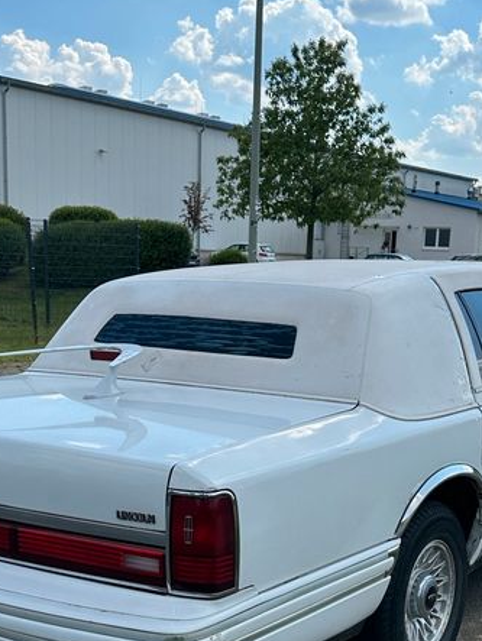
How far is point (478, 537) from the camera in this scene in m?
4.02

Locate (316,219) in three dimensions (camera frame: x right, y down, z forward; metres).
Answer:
(2.16, -2.83, 28.26)

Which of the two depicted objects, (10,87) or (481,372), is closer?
(481,372)

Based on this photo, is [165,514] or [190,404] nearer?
[165,514]

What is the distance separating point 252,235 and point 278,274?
13.4 metres

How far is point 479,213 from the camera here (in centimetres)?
5362

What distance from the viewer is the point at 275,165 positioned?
1088 inches

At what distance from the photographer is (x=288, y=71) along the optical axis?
2761 centimetres

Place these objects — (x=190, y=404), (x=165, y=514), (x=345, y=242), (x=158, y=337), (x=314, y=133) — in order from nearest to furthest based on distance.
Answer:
(x=165, y=514)
(x=190, y=404)
(x=158, y=337)
(x=314, y=133)
(x=345, y=242)

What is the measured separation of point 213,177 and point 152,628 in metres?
43.6

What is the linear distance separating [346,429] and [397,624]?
0.81 meters

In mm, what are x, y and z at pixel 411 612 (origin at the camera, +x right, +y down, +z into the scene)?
(662, 1130, 3655)

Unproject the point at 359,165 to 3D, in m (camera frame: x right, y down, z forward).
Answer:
(3.33, -4.26, 27.84)

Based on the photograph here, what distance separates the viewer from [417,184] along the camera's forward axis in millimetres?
70046

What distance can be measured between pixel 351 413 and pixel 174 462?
0.89 m

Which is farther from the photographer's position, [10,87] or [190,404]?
[10,87]

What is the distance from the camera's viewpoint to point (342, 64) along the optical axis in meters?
27.7

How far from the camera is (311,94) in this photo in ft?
89.5

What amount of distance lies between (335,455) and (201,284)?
4.93ft

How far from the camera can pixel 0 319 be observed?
18.2 m

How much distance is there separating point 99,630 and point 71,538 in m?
0.31

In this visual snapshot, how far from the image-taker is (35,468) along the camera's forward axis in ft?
9.72

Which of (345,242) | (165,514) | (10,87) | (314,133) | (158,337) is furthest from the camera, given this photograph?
(345,242)
